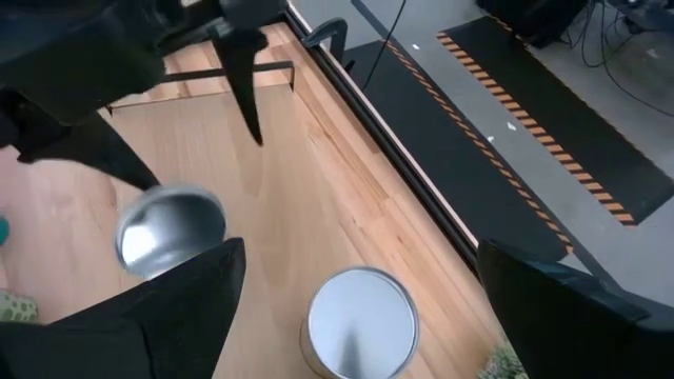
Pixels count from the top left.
Quick check: fingertips to the can near x=359, y=332, along the approach axis, how far? 0.065 metres
